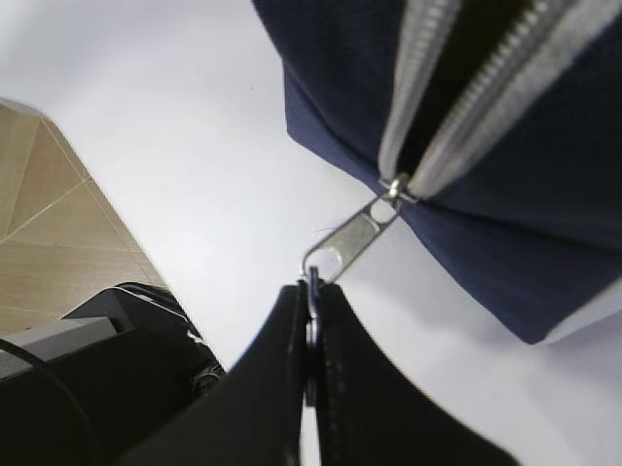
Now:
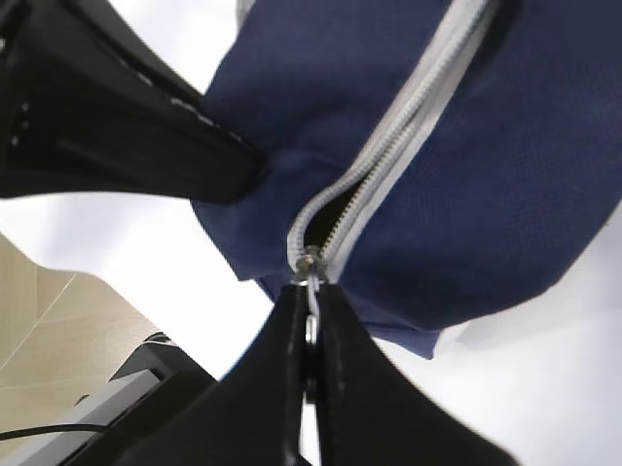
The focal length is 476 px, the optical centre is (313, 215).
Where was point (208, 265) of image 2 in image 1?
[218, 140]
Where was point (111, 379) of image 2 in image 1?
[63, 318]
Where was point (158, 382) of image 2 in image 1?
[113, 334]
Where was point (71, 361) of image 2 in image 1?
[28, 289]
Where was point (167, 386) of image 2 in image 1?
[122, 341]
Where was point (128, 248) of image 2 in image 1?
[112, 92]
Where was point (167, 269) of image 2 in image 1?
[158, 133]
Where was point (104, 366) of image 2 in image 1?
[60, 302]
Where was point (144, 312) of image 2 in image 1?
[107, 184]
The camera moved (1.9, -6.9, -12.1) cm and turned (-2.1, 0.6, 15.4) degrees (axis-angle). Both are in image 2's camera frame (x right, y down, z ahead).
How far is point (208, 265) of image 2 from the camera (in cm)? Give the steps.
Match in image 1: (218, 140)
Lens distortion: small
Corrected for the turn = (218, 140) rotated by (2.1, -0.6, -15.4) degrees = (193, 151)
Parallax in y = 151 - 265 = -114 px
Pixels from centre = 151 - 215 = -64 px
Depth = (focal length * move down - pixels from centre * move ahead) / parallax = (476 * (-6.9) - (-64) * (-12.1)) / (-114) = (-3284.4 - 774.4) / (-114) = -4058.8 / (-114) = 35.6 cm
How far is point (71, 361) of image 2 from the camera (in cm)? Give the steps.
Match in image 1: (28, 289)
Lens distortion: small
Corrected for the turn = (28, 289) rotated by (2.1, -0.6, -15.4) degrees = (51, 345)
Parallax in x = 51 - 71 = -20 px
Pixels from centre = 51 - 313 = -262 px
Depth = (focal length * move right - pixels from centre * move ahead) / parallax = (476 * 1.9 - (-262) * (-12.1)) / (-20) = (904.4 - 3170.2) / (-20) = -2265.8 / (-20) = 113.3 cm
